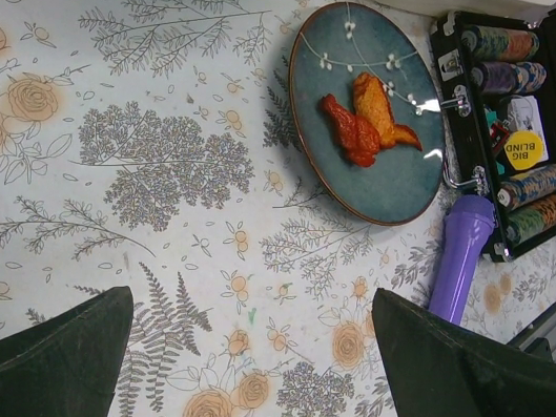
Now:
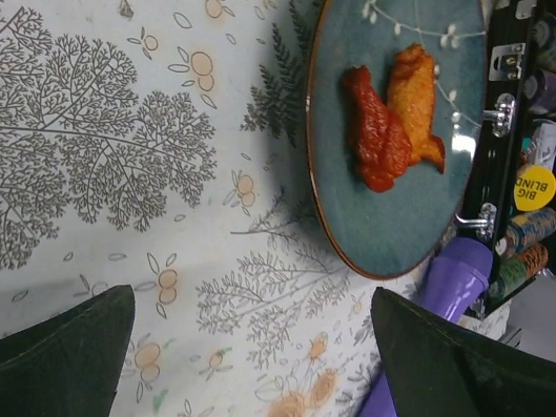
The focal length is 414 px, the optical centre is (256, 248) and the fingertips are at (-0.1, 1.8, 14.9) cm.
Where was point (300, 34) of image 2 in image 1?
[285, 88]
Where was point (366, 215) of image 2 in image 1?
[365, 186]
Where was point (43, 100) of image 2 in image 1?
[162, 148]
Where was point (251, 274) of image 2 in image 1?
[293, 233]
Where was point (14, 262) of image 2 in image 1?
[161, 227]
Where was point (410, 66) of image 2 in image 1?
[362, 86]
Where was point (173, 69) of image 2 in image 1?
[218, 122]
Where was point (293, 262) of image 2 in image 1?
[321, 224]
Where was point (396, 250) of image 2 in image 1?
[397, 206]
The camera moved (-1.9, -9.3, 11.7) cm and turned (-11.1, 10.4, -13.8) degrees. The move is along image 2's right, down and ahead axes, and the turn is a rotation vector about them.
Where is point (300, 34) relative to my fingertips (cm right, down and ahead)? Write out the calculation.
In image 1: (285, 88)
Lens distortion: small
Without the rotation = (285, 88) rotated by (11.1, -10.4, 13.8) degrees = (261, -7)
Disparity in y = -7 - 34 = -41 px
Pixels from centre = -7 - 248 = -255 px
Depth = (focal length * move down - pixels from centre * move ahead) / disparity = (414 * (-9.3) - (-255) * 11.7) / (-41) = (-3850.2 - (-2983.5)) / (-41) = -866.7 / (-41) = 21.1 cm
Right of the camera: about 2.2 cm
Down from the camera: about -11.0 cm
From the fingertips = (right, down, depth) - fingertips = (2.2, -11.0, 21.1) - (-0.1, 1.8, 14.9) = (2.3, -12.8, 6.2) cm
Would closing now pinch that exact spot? no
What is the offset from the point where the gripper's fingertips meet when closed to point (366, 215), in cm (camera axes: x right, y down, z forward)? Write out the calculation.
In image 1: (365, 186)
Lens distortion: small
Without the rotation = (365, 186) rotated by (11.1, -10.4, 13.8) degrees = (312, 124)
Disparity in y = 124 - 215 = -91 px
Pixels from centre = 124 - 248 = -124 px
Depth = (focal length * move down - pixels from centre * move ahead) / disparity = (414 * (-9.3) - (-124) * 11.7) / (-91) = (-3850.2 - (-1450.8)) / (-91) = -2399.4 / (-91) = 26.4 cm
Right of the camera = (x - centre x) * depth / focal length = (366 - 256) * 26.4 / 414 = 7.0 cm
Down from the camera = (y - centre y) * depth / focal length = (215 - 248) * 26.4 / 414 = -2.1 cm
From the fingertips = (right, down, depth) - fingertips = (7.0, -2.1, 26.4) - (-0.1, 1.8, 14.9) = (7.1, -3.9, 11.5) cm
Would closing now pinch that exact spot? no
